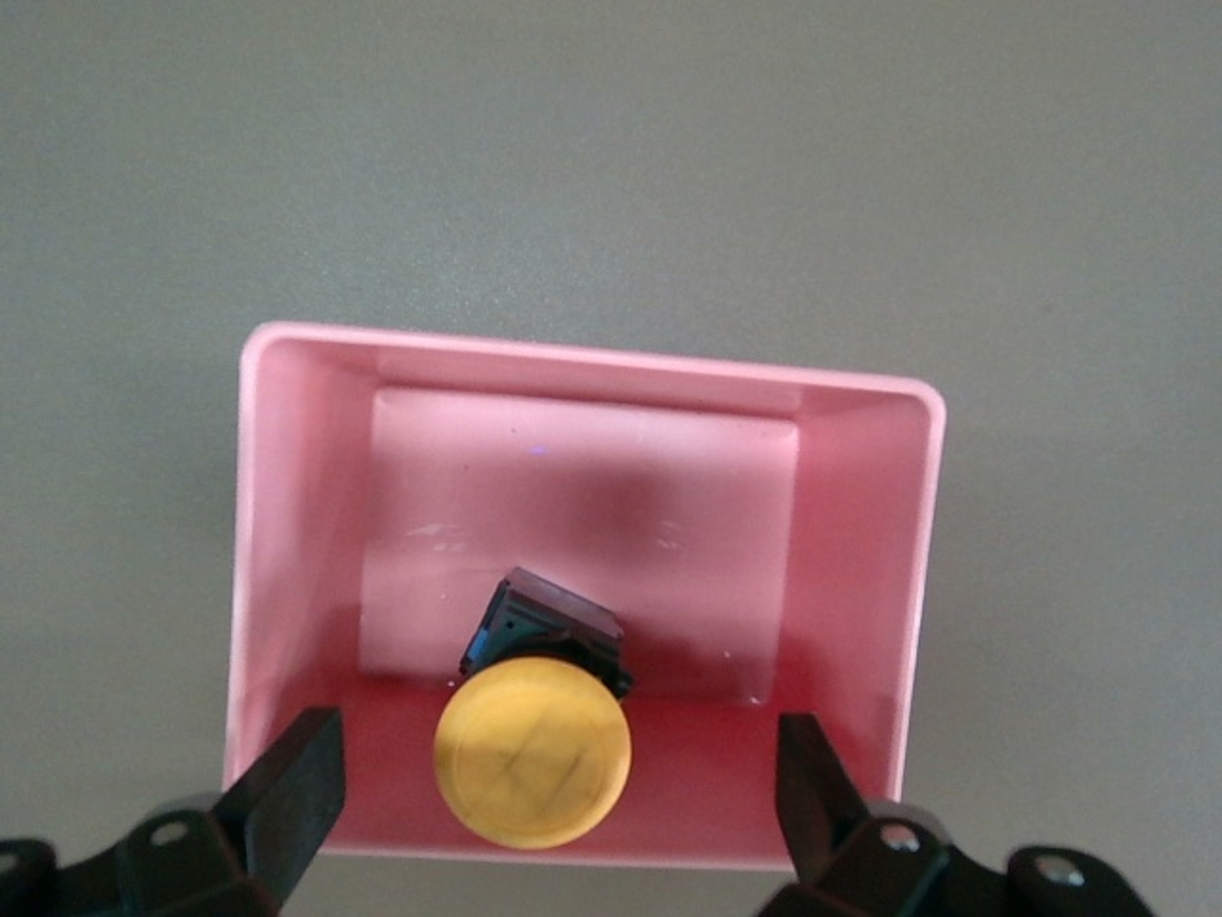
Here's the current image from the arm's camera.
If you need the longer item, which of the pink tray at (739,507) or the yellow button at (531,746) should you not choose?
The yellow button
Compared with the pink tray at (739,507), is the yellow button at (531,746) the object that calls for a wider grip from the robot hand?
No
